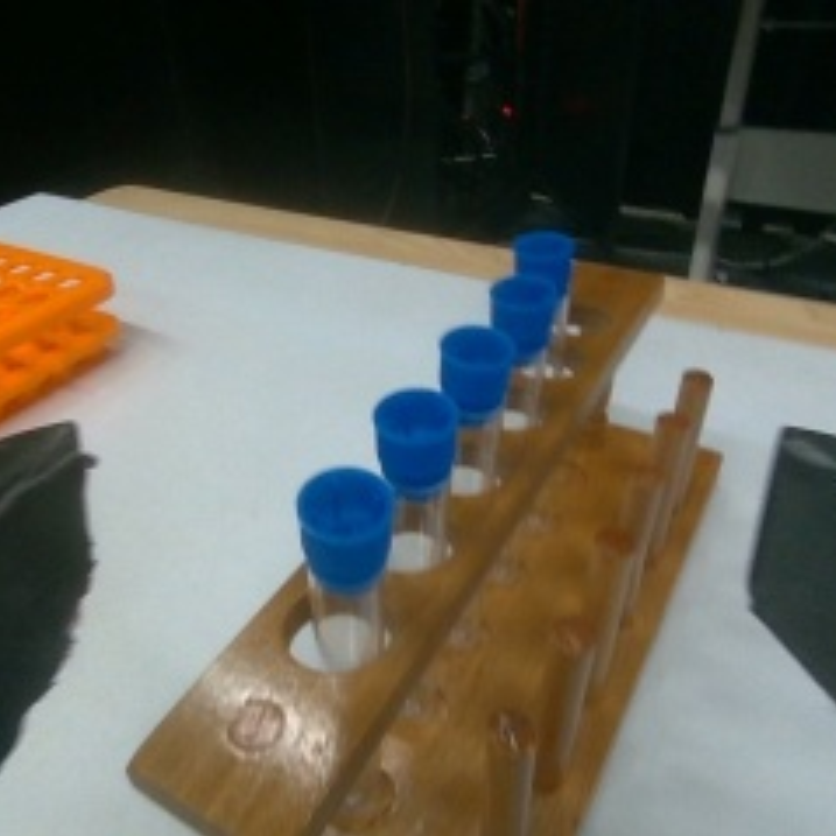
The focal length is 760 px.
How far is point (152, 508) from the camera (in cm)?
32.3
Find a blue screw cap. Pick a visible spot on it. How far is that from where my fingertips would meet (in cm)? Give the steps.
Where the fingertips would meet: pixel (401, 463), depth ≈ 11.2 cm
Blue screw cap: pixel (411, 411), depth ≈ 15.0 cm
Forward = object depth − fingertip depth = 15.0 − 11.2 = 3.8 cm
Right of the fingertips ≈ 0.5 cm
Down from the fingertips ≈ -0.8 cm
Straight-line distance = √(forward² + right² + down²) = √(3.8² + 0.5² + (-0.8)²) = 3.9 cm
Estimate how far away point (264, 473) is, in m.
0.339
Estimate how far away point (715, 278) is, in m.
1.766
